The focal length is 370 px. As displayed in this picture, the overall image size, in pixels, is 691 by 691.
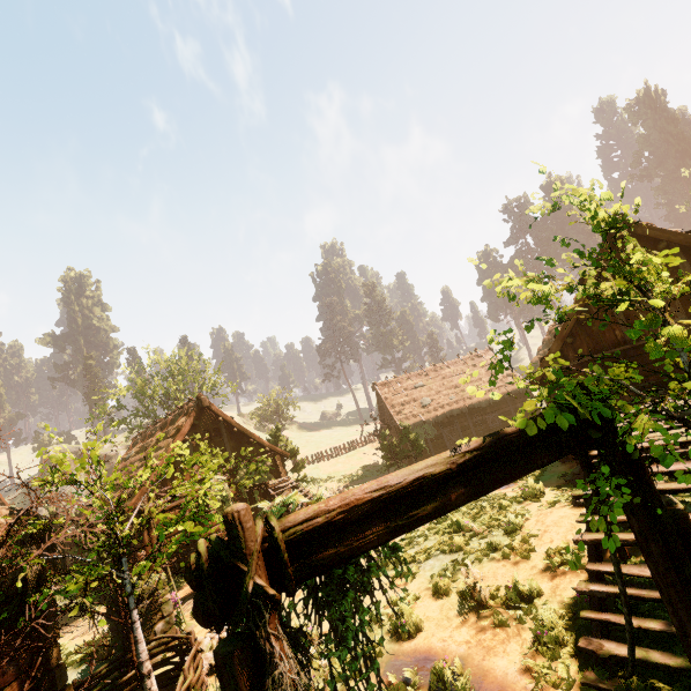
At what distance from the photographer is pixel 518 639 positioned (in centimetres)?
590

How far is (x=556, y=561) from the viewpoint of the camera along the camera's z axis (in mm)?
7401

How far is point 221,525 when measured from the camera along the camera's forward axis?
608 cm

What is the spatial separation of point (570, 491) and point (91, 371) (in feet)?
253

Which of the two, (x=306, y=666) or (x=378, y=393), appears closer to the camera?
(x=306, y=666)

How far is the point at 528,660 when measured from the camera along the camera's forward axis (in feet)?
17.3

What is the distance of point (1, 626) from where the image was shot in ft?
19.3

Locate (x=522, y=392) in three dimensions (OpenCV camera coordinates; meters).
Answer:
(15.64, 4.27, 32.95)

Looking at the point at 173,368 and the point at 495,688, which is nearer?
the point at 495,688

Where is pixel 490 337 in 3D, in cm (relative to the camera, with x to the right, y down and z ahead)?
(131, -6, 339)

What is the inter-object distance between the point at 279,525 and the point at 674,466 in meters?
6.34

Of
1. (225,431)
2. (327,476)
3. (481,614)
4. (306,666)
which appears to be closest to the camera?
(306,666)

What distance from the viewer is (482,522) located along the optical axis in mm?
10820

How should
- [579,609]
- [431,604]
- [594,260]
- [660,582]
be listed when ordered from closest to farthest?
[660,582] < [594,260] < [579,609] < [431,604]

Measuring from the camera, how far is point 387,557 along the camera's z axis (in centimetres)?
262

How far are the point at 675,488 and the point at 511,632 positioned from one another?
346 centimetres

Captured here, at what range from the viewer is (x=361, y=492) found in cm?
264

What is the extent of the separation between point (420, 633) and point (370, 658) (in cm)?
560

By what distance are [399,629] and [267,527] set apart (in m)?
6.66

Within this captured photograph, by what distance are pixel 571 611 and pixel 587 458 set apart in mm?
4101

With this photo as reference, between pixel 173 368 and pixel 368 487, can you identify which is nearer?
pixel 368 487

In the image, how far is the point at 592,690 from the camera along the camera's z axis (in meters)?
4.50

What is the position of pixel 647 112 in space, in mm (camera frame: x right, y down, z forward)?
(55228, -42380, 70000)
